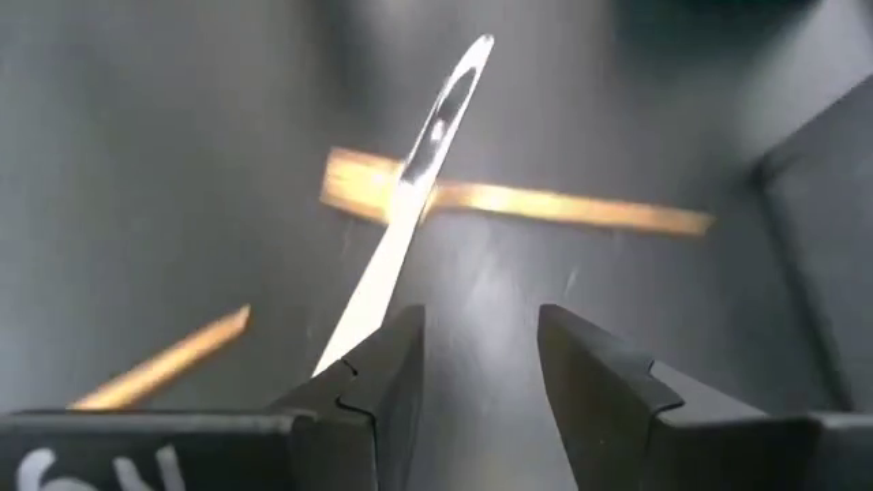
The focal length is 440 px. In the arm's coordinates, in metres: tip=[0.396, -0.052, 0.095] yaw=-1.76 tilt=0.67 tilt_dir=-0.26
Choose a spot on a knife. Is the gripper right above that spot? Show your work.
Knife: at (362, 318)
Going straight down, the gripper lands at: (460, 352)
Error right in the image ≈ -0.043 m
Error up in the image ≈ 0.013 m
Image right, in the arm's axes = (cos(yaw), sin(yaw)) = (cos(-1.76), sin(-1.76)) = (-0.188, -0.982)
Image up, in the arm's axes = (-sin(yaw), cos(yaw)) = (0.982, -0.188)
Move = error right * image right + error up * image up = -0.043 * (-0.188, -0.982) + 0.013 * (0.982, -0.188) = (0.021, 0.040) m
Target = tip + move = (0.396, -0.052) + (0.021, 0.040) = (0.417, -0.012) m
Distance to move = sqrt(0.021^2 + 0.040^2) = 0.045 m
Lined up (within 0.02 m)? 0.045 >= 0.02, so no
